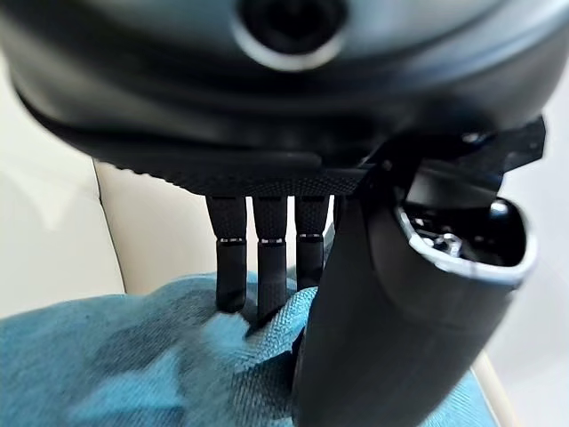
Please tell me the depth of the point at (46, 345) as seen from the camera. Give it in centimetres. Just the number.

11.5

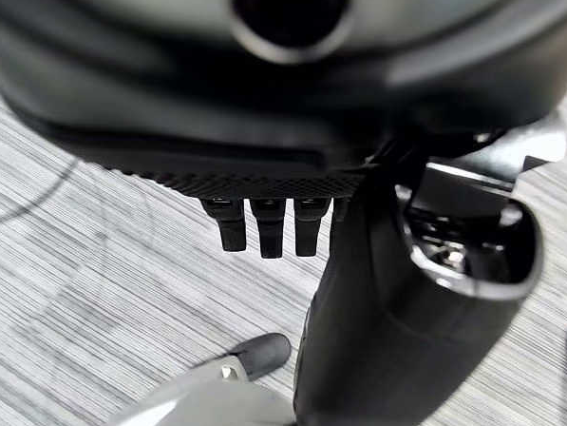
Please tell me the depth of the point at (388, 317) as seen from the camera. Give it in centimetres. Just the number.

6.2

